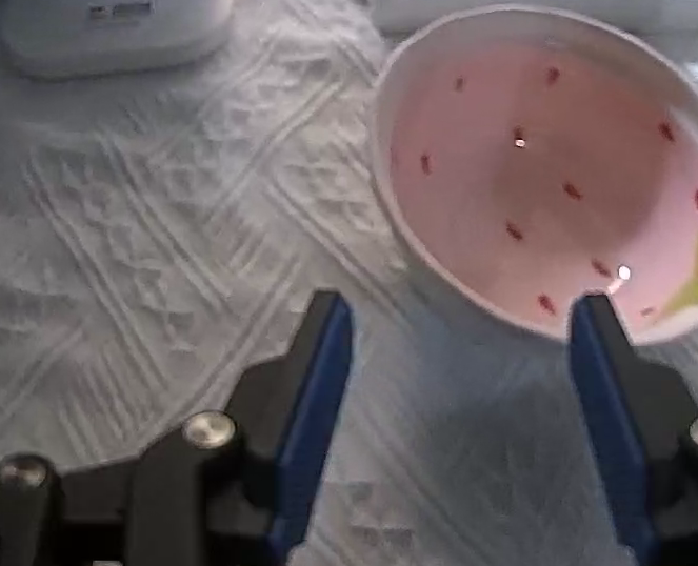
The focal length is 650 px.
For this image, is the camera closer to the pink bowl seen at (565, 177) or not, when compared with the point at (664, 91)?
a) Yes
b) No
b)
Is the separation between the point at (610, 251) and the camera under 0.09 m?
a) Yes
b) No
b)
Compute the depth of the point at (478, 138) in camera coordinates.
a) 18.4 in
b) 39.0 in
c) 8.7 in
c)
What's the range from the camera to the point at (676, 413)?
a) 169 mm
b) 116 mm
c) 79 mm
c)
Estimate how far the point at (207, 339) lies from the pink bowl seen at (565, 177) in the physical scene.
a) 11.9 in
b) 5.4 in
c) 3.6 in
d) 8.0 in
b)
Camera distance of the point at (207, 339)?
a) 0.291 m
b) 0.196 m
b)
